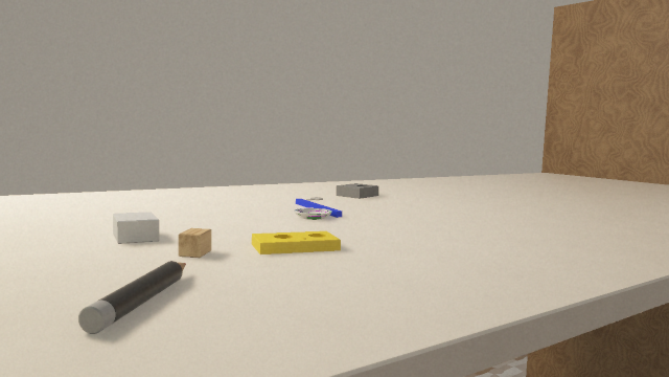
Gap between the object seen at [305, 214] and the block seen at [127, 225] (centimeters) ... 21.5
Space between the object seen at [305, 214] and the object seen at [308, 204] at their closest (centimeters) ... 0.5
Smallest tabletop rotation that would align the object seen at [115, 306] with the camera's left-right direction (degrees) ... 82
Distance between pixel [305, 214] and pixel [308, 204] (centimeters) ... 11.5
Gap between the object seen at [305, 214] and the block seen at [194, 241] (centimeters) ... 22.5
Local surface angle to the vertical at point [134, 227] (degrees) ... 0
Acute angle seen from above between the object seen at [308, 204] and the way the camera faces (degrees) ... 29
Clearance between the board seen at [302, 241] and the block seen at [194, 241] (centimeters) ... 4.8
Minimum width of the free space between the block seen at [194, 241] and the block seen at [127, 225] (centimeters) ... 5.8
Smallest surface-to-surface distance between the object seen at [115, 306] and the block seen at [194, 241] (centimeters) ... 5.8
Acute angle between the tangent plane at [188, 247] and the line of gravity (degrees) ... 0
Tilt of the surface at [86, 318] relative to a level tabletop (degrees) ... 90
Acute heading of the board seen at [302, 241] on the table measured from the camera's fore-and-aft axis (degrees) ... 71
